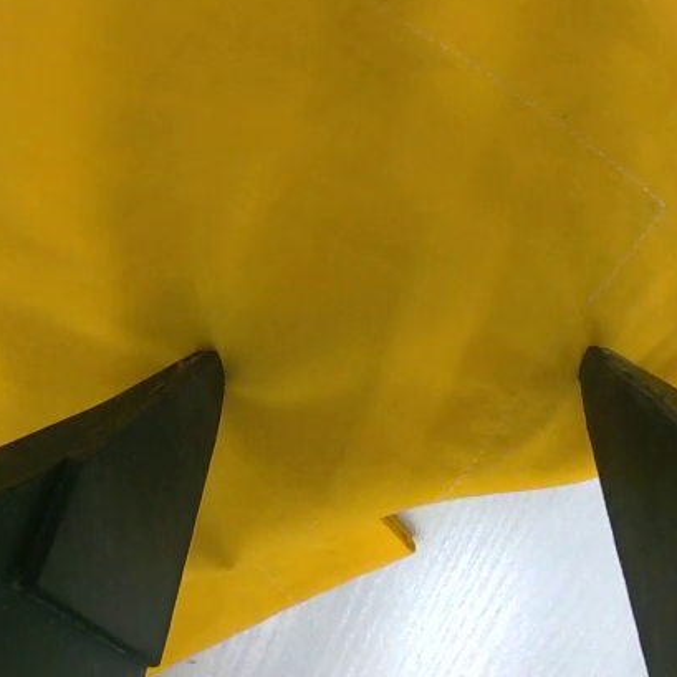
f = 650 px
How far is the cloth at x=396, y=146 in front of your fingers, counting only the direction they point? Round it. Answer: 2 cm.
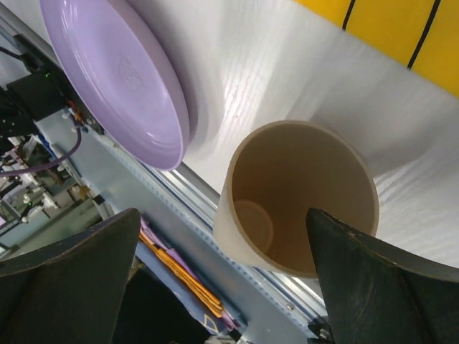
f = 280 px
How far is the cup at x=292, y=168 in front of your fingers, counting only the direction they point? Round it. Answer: 4 cm.
